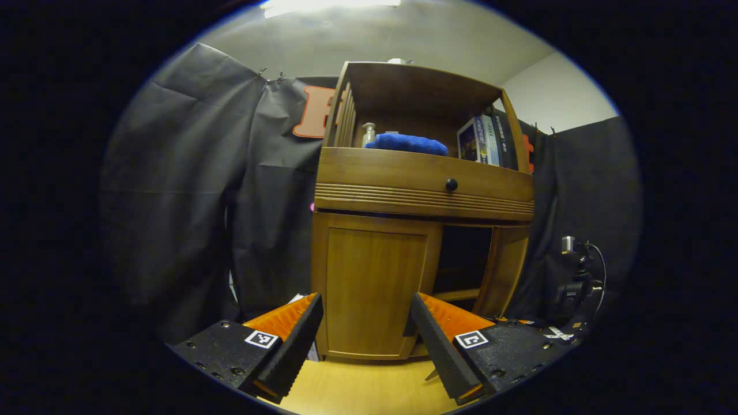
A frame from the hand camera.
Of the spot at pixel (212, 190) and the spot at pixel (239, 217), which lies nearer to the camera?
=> The spot at pixel (212, 190).
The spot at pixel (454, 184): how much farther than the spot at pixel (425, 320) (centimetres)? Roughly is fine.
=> About 24 centimetres.
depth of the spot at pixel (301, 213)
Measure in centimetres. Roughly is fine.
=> About 75 centimetres.
